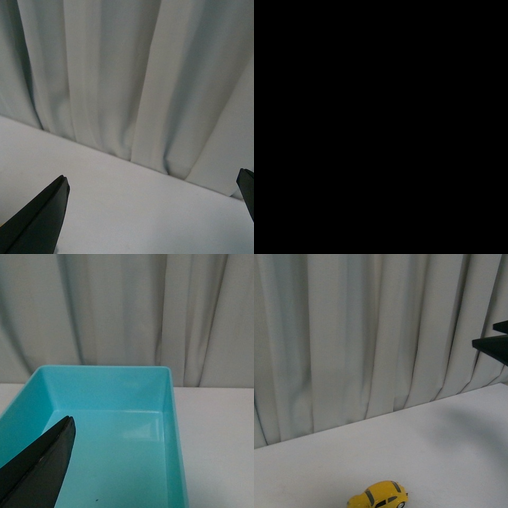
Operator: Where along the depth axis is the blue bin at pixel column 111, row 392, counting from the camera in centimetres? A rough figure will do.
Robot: 45
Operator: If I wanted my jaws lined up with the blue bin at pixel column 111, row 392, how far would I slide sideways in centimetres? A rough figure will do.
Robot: left by 7
